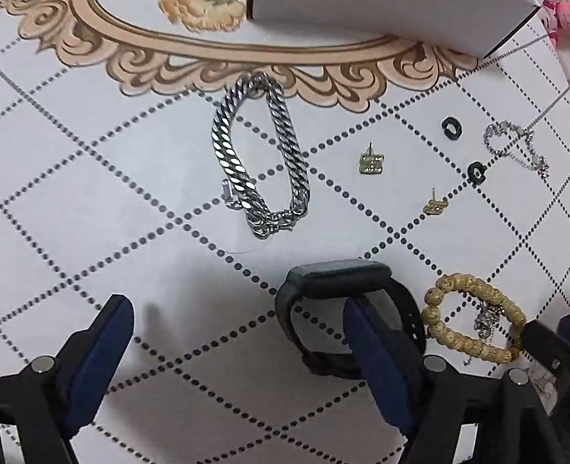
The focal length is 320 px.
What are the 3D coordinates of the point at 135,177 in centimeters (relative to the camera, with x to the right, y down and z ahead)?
(-7.0, -2.5, 13.7)

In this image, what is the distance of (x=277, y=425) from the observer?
0.454 ft

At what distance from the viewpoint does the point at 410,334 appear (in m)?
0.147

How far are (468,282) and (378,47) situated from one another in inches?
5.71

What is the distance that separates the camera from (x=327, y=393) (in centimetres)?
14.4

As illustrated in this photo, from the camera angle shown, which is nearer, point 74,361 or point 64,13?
point 74,361

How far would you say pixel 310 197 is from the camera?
0.150 metres

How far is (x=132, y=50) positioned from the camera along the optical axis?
14.2 cm

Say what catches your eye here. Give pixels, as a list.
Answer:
- watch [340, 300]

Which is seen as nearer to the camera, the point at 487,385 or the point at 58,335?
the point at 487,385

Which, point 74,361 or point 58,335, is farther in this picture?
point 58,335

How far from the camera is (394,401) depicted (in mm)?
73

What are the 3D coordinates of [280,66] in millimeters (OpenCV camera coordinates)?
(0, -87, 154)

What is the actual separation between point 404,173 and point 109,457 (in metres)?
0.218

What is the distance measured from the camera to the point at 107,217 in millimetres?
134

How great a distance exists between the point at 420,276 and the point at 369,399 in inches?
2.67

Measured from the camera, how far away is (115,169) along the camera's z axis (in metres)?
0.136

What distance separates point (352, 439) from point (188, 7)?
0.848 ft
